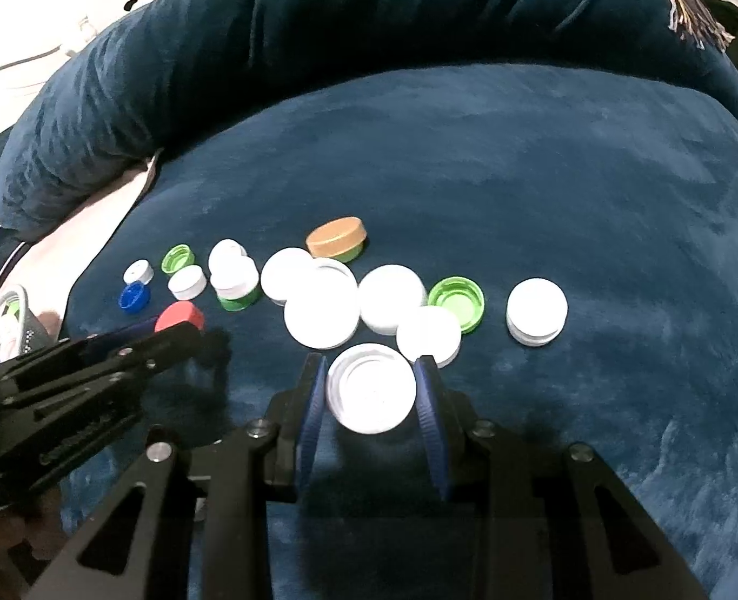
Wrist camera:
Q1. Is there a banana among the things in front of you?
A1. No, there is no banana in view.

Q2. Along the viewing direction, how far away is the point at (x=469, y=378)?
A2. Approximately 154 millimeters.

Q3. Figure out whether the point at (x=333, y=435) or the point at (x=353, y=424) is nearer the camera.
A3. The point at (x=353, y=424).

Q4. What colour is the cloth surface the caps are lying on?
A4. The cloth surface is dark blue.

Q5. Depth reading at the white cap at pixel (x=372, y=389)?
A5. Approximately 116 millimeters.

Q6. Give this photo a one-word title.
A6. Caps

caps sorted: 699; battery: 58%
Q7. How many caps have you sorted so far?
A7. I have sorted 699 caps so far.

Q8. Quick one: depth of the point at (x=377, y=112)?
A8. Approximately 336 millimeters.

